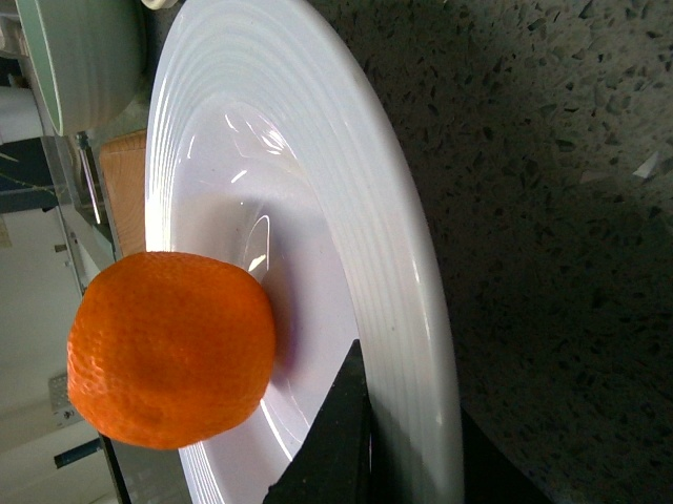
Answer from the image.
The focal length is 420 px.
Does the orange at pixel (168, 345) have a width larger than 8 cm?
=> no
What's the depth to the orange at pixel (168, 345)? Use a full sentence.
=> The orange at pixel (168, 345) is at a depth of 0.131 m.
